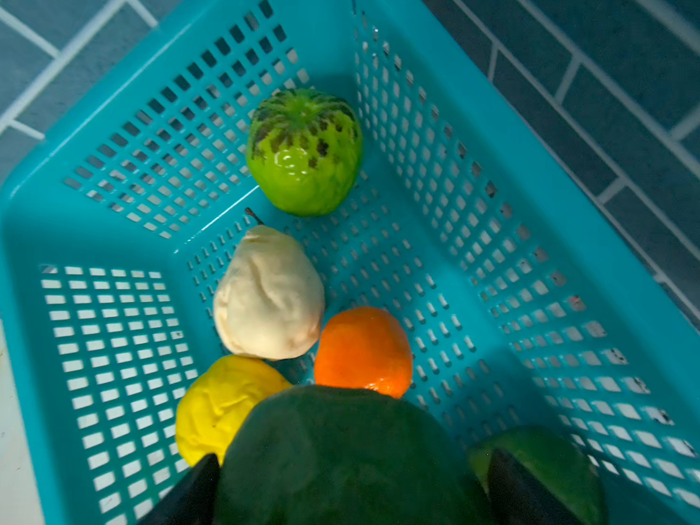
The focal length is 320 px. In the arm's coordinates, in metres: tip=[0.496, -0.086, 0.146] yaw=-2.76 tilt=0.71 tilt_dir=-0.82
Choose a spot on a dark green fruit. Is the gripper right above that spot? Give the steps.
Dark green fruit: at (330, 483)
Spot straight below the gripper: (346, 466)
Error right in the picture ≈ 0.005 m, ignoring height (the point only appears left of the landing spot because of the viewpoint)
Error up in the picture ≈ 0.005 m, ignoring height (the point only appears below the landing spot because of the viewpoint)
Picture right, in the arm's axes = (cos(yaw), sin(yaw)) = (cos(-2.76), sin(-2.76)) = (-0.928, -0.372)
Picture up, in the arm's axes = (-sin(yaw), cos(yaw)) = (0.372, -0.928)
Move = error right × picture right + error up × picture up = 0.005 × (-0.928, -0.372) + 0.005 × (0.372, -0.928) = (-0.003, -0.007) m
Target = tip + move = (0.496, -0.086) + (-0.003, -0.007) = (0.493, -0.093) m
Distance to move = √((-0.003)² + (-0.007)²) = 0.008 m
Lined up (within 0.02 m)? 0.008 < 0.02, so yes
